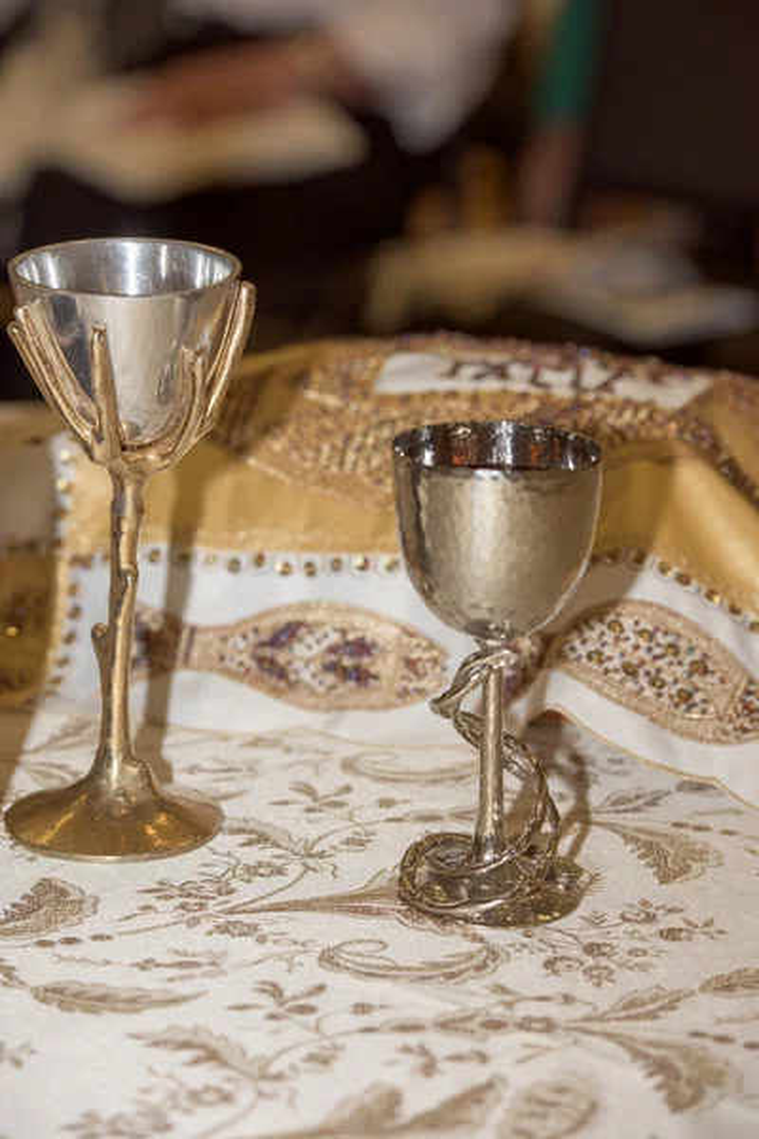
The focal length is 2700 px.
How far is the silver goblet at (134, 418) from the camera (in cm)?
85.6
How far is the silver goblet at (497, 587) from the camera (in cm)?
81.8
